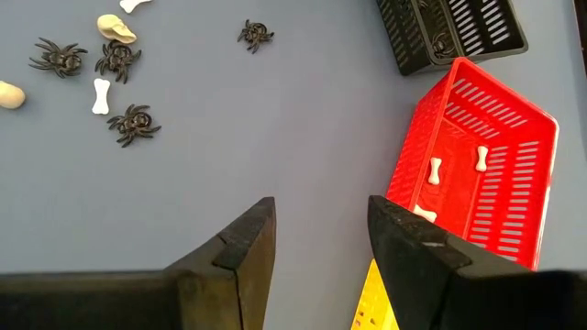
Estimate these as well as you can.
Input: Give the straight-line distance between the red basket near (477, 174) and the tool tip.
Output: 24.4 centimetres
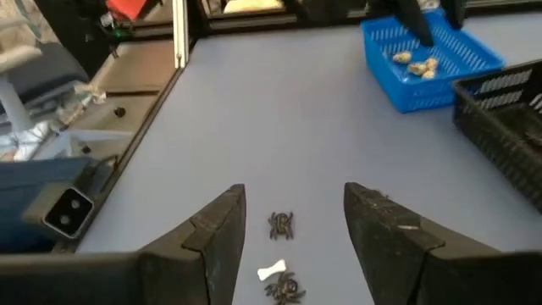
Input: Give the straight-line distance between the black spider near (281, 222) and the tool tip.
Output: 17.3 centimetres
